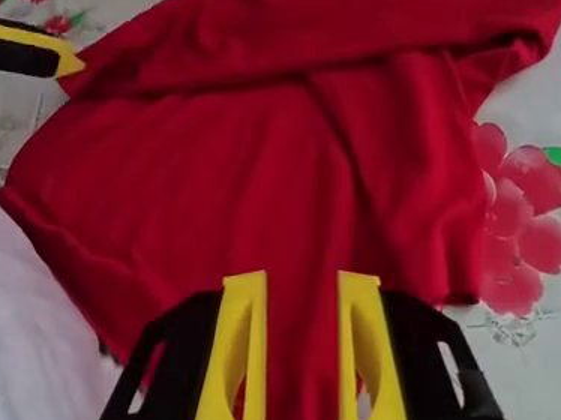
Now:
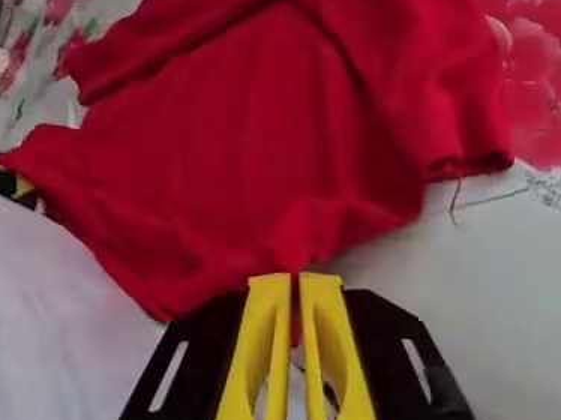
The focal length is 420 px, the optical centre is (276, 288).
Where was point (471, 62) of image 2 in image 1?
[467, 214]
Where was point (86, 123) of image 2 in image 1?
[55, 123]
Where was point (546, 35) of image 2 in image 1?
[524, 200]
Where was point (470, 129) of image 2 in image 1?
[454, 271]
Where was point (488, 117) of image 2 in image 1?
[467, 262]
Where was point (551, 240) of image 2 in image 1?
[493, 370]
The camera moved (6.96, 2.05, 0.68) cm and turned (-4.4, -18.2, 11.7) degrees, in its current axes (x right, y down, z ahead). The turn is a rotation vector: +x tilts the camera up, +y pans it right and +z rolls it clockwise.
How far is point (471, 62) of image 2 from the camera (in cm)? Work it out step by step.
In image 1: (467, 214)
Lens distortion: too large to triangulate
Depth ≈ 17.4 cm
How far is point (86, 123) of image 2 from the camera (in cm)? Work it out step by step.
In image 1: (55, 123)
Lens distortion: too large to triangulate
Depth ≈ 35.8 cm
